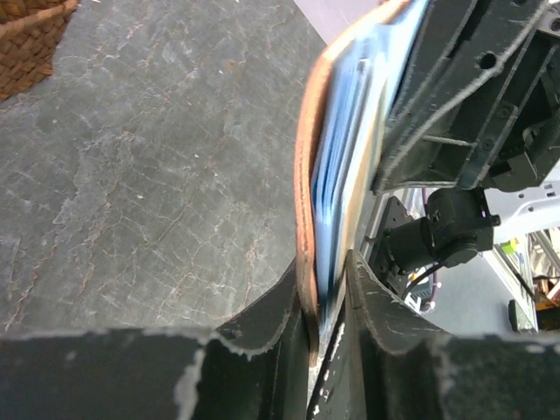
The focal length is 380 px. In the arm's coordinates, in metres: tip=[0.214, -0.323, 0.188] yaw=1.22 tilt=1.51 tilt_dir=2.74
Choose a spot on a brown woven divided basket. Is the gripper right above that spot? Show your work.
Brown woven divided basket: at (9, 30)
Where the gripper would land: (145, 347)
Gap right in the image ~ -0.137 m
Gap up in the image ~ 0.115 m
Image right, in the arm's axes = (cos(yaw), sin(yaw)) = (cos(1.22), sin(1.22)) = (0.344, 0.939)
Image up, in the arm's axes = (-sin(yaw), cos(yaw)) = (-0.939, 0.344)
Move = gap right * image right + gap up * image up = -0.137 * (0.344, 0.939) + 0.115 * (-0.939, 0.344) = (-0.155, -0.089) m
Goal = tip + move = (0.214, -0.323) + (-0.155, -0.089) = (0.059, -0.412) m
Distance to move = sqrt((-0.155)**2 + (-0.089)**2) = 0.179 m
Lined up (within 0.02 m)? 0.179 >= 0.02, so no
